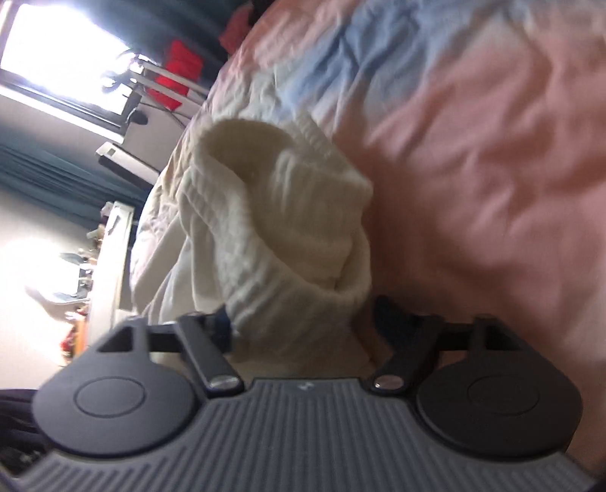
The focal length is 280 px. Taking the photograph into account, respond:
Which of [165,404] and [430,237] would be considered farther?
[430,237]

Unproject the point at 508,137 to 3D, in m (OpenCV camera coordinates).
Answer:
(0.109, -0.056, 0.120)

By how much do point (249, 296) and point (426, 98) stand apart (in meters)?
0.173

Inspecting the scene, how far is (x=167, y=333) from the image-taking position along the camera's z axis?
0.264 ft

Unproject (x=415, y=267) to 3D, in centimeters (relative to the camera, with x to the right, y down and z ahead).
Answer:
(5.9, 1.6, 15.0)

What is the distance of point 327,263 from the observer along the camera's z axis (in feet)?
0.394

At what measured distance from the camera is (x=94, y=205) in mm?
1588

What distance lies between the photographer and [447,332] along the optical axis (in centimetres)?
8.4

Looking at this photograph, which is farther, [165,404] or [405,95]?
[405,95]

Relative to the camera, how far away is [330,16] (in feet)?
1.070

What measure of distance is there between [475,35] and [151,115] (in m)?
1.970

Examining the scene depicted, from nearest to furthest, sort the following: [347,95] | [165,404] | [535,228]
[165,404] → [535,228] → [347,95]

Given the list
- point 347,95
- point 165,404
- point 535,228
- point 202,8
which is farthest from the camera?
point 202,8

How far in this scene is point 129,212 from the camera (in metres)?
1.705

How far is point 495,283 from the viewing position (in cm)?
11.5

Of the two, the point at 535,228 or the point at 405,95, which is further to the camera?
the point at 405,95

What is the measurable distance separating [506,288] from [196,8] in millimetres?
1754

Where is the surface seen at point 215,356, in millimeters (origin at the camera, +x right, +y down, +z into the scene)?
(-25, 32, 69)

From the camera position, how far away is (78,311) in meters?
1.270

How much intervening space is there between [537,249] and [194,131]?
619 mm

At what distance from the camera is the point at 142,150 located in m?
1.686

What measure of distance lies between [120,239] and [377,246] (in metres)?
1.823

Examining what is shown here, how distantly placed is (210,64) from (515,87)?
1.567 m
